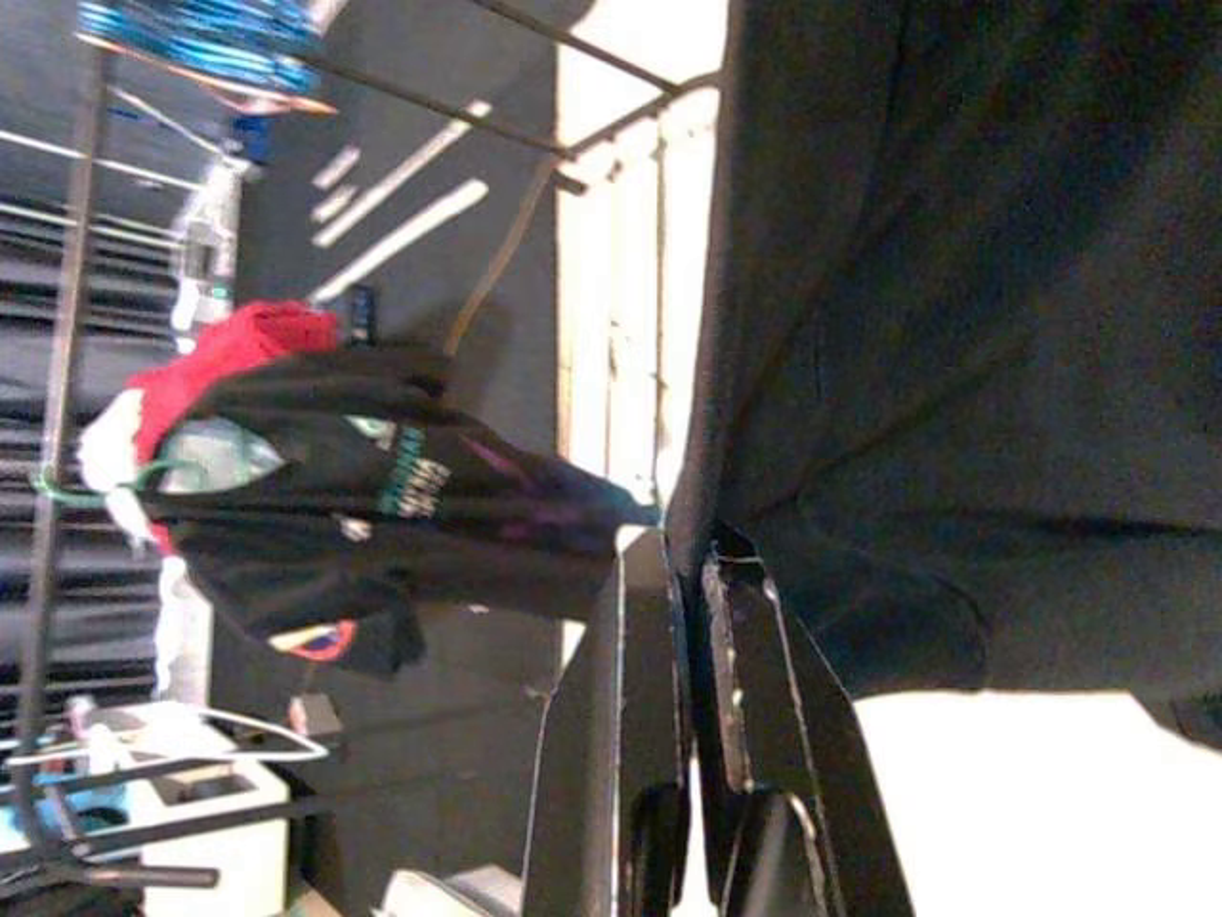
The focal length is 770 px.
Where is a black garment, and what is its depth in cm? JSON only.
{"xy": [396, 501], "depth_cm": 89.8}
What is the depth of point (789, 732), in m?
0.068
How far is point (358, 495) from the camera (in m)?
0.881
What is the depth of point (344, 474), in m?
0.874
